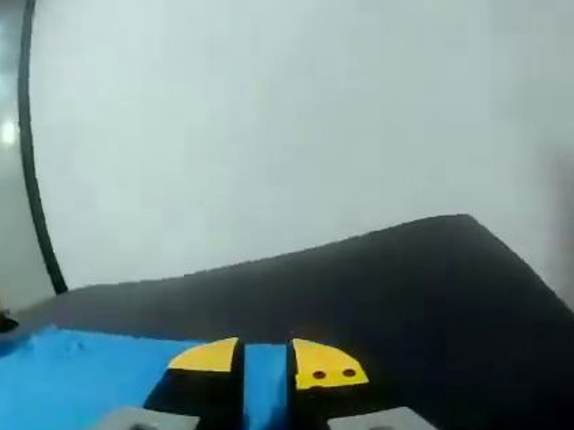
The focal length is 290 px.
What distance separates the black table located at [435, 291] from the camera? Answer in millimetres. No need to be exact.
Approx. 181 millimetres
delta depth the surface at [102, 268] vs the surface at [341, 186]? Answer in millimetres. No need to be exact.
Approx. 280 millimetres
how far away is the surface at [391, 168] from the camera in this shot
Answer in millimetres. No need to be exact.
Approx. 407 millimetres
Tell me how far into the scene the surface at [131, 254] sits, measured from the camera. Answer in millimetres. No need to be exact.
Approx. 651 millimetres
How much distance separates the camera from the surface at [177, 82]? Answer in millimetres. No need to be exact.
Approx. 499 millimetres
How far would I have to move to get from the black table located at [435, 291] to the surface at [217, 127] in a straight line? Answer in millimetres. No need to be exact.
Approx. 442 millimetres
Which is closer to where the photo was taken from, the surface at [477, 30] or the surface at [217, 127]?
The surface at [477, 30]
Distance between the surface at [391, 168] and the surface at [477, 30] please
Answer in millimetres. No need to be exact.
Approx. 274 millimetres
